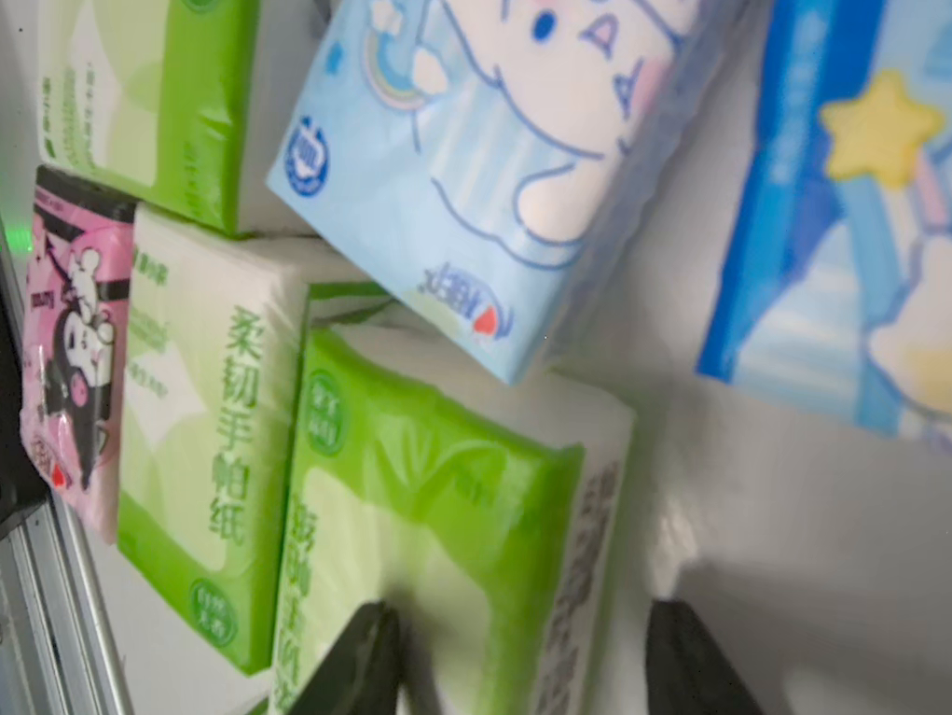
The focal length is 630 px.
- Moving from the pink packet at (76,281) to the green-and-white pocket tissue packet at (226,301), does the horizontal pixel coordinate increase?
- yes
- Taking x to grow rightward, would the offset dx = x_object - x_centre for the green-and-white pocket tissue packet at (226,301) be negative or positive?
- negative
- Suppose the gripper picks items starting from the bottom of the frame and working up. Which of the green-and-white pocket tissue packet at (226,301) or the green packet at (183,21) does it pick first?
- the green-and-white pocket tissue packet
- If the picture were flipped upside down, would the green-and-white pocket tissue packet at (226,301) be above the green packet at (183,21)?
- yes
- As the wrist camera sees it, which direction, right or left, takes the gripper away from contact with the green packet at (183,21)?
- right
